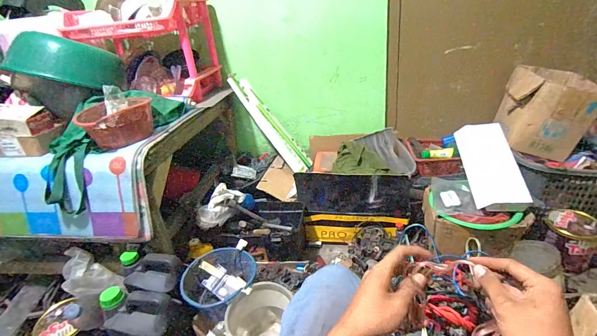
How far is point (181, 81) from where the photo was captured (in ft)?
3.614

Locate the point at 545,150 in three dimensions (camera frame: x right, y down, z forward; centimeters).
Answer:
(84.7, -6.1, 106.4)

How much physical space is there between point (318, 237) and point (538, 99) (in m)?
0.899

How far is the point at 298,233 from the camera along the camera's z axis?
4.018 ft

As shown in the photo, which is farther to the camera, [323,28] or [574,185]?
[323,28]

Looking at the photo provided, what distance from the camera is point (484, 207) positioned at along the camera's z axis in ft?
3.222

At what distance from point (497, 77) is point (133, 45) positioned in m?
1.443

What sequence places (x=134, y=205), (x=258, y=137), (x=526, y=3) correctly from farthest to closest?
(x=258, y=137)
(x=526, y=3)
(x=134, y=205)

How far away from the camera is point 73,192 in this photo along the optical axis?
0.848 m

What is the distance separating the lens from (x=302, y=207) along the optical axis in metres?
1.249

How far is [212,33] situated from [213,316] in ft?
3.498

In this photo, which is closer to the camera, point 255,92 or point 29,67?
point 29,67

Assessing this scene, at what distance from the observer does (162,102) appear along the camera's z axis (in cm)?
109.6

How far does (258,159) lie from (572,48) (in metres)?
1.299

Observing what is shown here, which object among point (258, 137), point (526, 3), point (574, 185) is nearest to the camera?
point (574, 185)

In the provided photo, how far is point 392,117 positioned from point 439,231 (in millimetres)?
555

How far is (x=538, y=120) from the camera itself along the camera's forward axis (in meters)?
1.027

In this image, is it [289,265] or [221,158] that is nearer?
[289,265]

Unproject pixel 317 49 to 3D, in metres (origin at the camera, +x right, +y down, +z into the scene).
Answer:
(0.080, -0.505, 1.326)

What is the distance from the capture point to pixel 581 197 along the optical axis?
1007mm

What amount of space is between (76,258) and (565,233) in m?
1.487

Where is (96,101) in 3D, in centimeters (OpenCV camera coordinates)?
(-58.9, -19.4, 90.5)

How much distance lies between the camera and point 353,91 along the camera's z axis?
135.0cm
